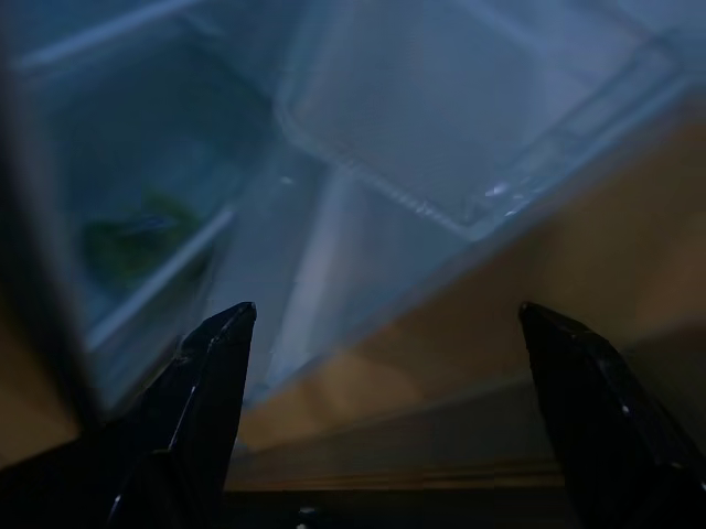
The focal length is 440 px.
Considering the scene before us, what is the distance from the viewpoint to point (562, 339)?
0.090 m

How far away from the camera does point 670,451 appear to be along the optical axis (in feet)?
0.213

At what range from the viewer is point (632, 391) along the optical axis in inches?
2.91

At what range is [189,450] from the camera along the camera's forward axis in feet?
0.214

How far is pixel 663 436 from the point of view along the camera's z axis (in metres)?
0.067

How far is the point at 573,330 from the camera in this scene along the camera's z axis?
0.301 ft

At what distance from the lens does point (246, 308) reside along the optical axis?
105mm

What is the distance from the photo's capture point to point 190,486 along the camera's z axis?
0.207 feet
